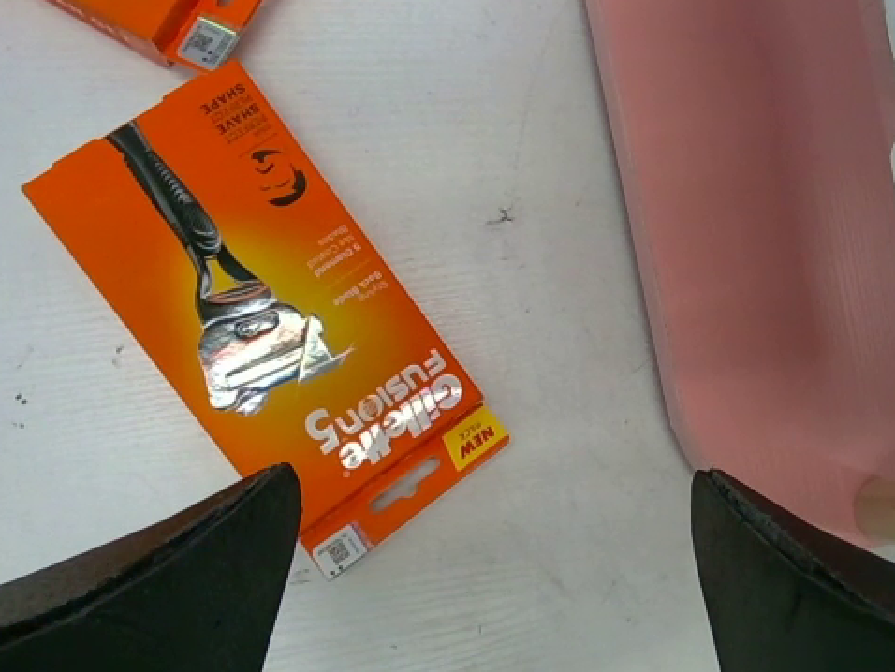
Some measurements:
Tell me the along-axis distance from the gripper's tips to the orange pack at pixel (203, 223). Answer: In the gripper's forward direction, the gap from the tips to the orange pack at pixel (203, 223) measures 6.3in.
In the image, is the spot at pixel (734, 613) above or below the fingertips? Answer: The spot at pixel (734, 613) appears below the fingertips in the image.
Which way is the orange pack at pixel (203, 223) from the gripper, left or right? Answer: The side of the gripper that the orange pack at pixel (203, 223) is on is the left.
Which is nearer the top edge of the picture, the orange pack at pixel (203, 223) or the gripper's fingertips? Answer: The orange pack at pixel (203, 223) is closer to the top edge than the gripper's fingertips.
